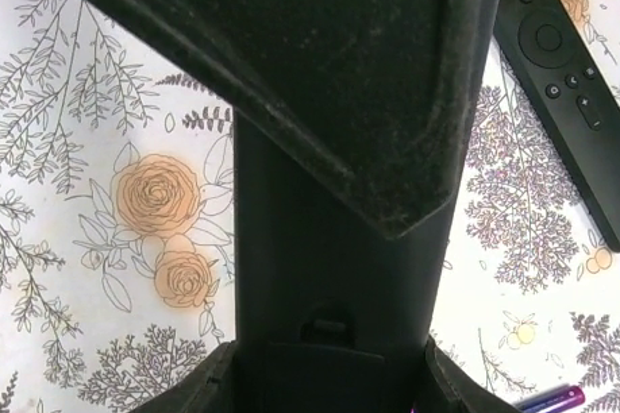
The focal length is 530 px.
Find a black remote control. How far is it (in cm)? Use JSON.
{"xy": [538, 37], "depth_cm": 26.7}
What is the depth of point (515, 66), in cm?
27.3
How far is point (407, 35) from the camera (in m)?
0.063
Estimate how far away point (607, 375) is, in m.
0.272
